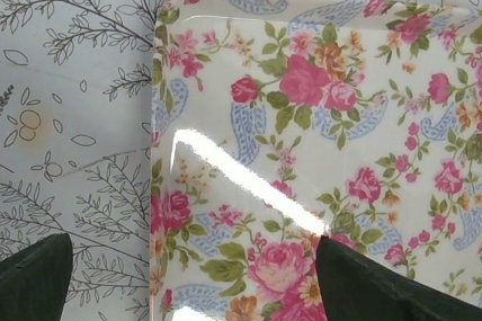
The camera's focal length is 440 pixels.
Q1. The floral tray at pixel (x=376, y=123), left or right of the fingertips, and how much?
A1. right: 9.3 centimetres

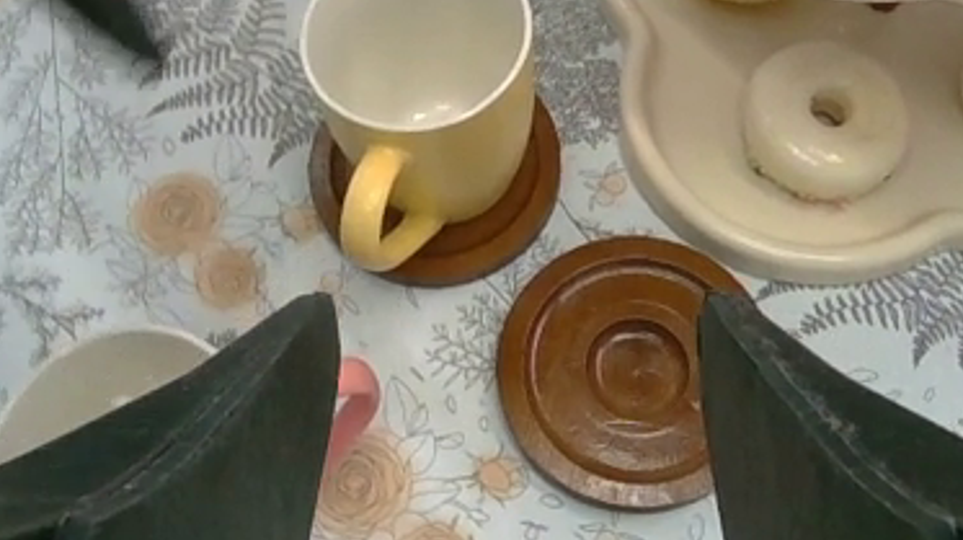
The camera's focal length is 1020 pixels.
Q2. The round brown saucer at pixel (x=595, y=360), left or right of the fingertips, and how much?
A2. right: 2.8 centimetres

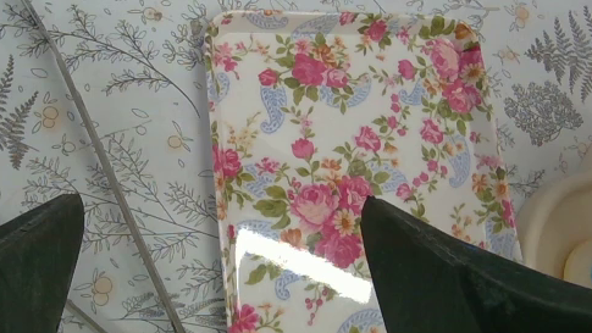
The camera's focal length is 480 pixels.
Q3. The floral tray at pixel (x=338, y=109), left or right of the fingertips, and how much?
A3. right: 7.9 centimetres

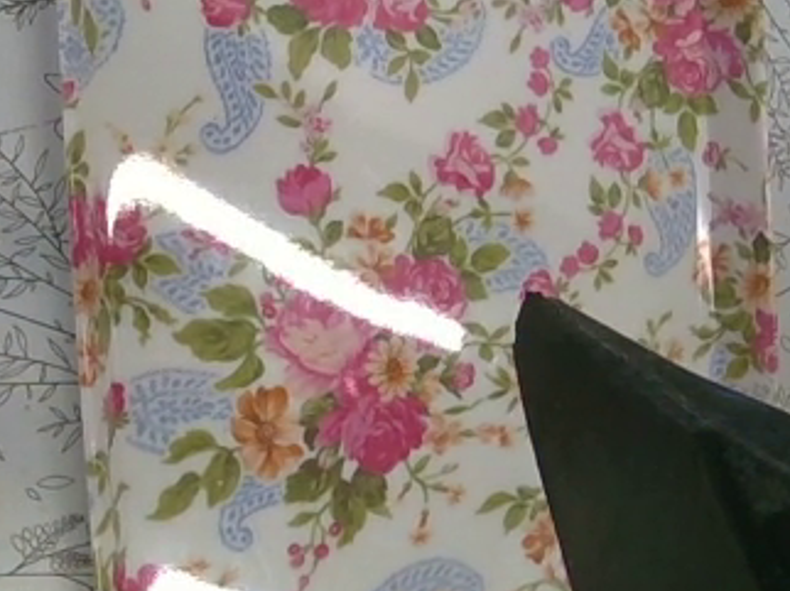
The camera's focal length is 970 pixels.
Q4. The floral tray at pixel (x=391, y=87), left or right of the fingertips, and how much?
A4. right: 3.9 centimetres

